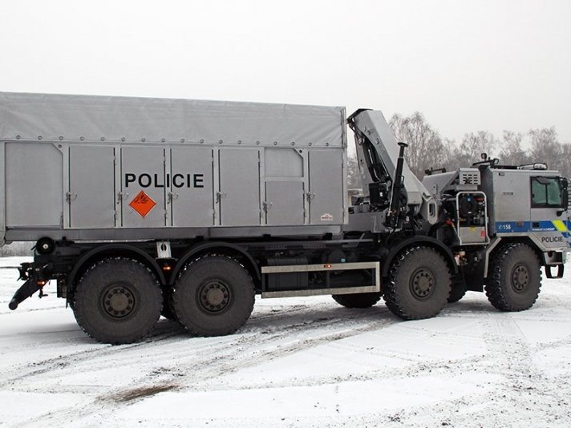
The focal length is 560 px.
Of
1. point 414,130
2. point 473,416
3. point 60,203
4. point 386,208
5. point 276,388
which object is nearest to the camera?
point 473,416

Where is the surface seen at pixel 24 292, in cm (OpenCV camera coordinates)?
(-385, 115, 829)

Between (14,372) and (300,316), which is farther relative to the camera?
(300,316)

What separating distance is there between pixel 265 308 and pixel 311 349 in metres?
4.31

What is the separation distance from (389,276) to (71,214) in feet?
17.5

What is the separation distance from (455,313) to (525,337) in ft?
7.36

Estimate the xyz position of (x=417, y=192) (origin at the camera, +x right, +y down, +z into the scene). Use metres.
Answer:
(2.37, -0.38, 10.17)

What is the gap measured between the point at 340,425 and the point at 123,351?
410 centimetres

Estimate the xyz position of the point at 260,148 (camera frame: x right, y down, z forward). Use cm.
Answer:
(-41, -105, 908)

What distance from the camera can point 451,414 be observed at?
5.08m

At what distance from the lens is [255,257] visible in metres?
9.18

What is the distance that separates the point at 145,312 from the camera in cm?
830

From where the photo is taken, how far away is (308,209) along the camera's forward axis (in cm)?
922

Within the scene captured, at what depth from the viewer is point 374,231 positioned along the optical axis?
10.2 meters

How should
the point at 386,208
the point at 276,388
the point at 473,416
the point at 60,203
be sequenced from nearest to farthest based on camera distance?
1. the point at 473,416
2. the point at 276,388
3. the point at 60,203
4. the point at 386,208

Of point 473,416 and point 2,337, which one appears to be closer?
point 473,416

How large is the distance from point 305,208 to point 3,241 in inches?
179

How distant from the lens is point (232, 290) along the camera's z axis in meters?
8.71

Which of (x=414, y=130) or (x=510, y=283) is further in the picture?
(x=414, y=130)

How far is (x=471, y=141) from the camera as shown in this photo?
205 ft

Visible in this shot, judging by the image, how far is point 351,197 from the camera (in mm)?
11744

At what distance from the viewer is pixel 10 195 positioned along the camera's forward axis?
8027 mm

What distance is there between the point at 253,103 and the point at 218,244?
92.3 inches
